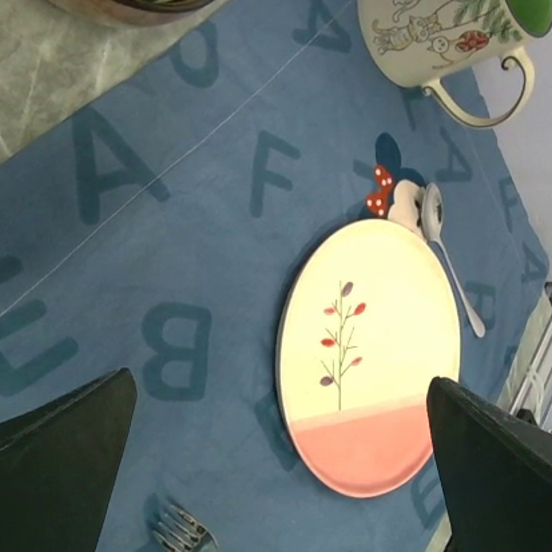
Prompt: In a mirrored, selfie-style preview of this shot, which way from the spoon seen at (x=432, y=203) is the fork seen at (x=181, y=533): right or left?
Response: Right.

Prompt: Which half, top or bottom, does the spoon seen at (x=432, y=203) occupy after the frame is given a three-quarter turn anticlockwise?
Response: Bottom.

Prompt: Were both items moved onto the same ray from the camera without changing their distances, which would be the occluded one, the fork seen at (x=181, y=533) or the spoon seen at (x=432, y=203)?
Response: The spoon.

